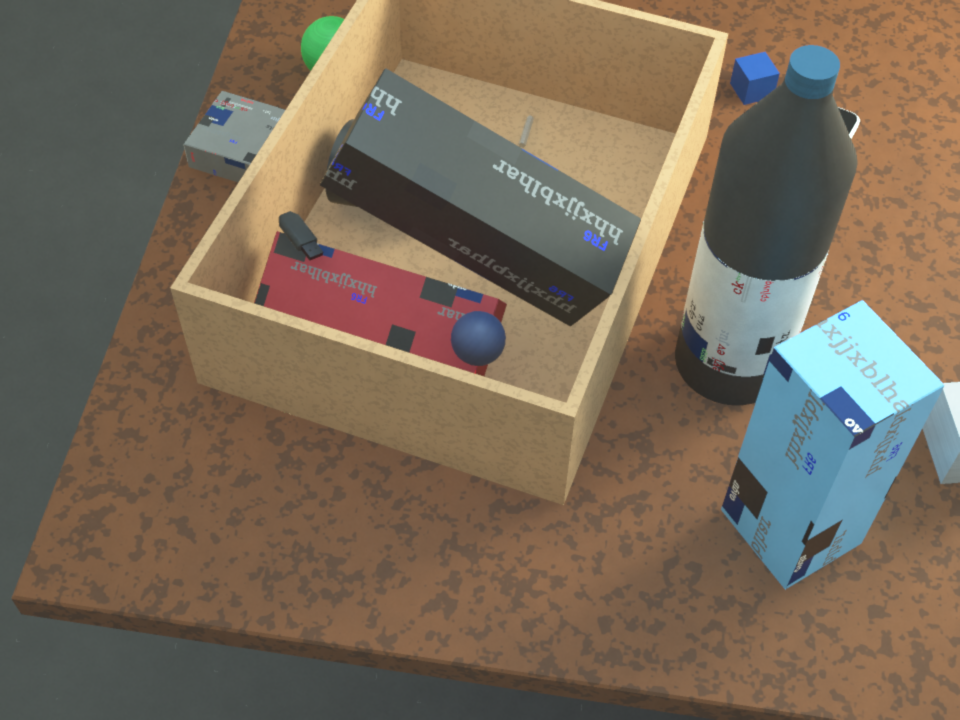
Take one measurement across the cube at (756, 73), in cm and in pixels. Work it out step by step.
Physical span ≈ 4.0 cm
Edges: (733, 88), (772, 64)
Apparent span = √((772 − 733)² + (88 − 64)²) = 46 px
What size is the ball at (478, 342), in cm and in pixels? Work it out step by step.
Physical span ≈ 3.8 cm
Edges: (478, 311), (478, 365)
Apparent span = 365 − 311 = 54 px
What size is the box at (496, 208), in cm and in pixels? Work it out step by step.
Physical span ≈ 21.4 cm
Edges: (351, 126), (618, 277)
Apparent span = √((618 − 351)² + (277 − 126)²) = 307 px
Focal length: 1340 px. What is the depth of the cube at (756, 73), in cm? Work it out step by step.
Distance = focal length × physical span ÷ apparent span = 1340 × 4.0 ÷ 46 = 116.5 cm
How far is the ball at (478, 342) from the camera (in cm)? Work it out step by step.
Distance = focal length × physical span ÷ apparent span = 1340 × 3.8 ÷ 54 = 94.3 cm
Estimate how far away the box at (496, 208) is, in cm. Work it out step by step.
Distance = focal length × physical span ÷ apparent span = 1340 × 21.4 ÷ 307 = 93.4 cm
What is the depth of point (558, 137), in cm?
119.5
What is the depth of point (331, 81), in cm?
109.7
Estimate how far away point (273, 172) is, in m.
1.038
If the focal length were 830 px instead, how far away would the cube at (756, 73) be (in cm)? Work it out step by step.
Distance = focal length × physical span ÷ apparent span = 830 × 4.0 ÷ 46 = 72.2 cm
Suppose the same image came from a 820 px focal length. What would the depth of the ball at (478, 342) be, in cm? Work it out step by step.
Distance = focal length × physical span ÷ apparent span = 820 × 3.8 ÷ 54 = 57.7 cm
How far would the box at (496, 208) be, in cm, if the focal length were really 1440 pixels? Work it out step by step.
Distance = focal length × physical span ÷ apparent span = 1440 × 21.4 ÷ 307 = 100.4 cm
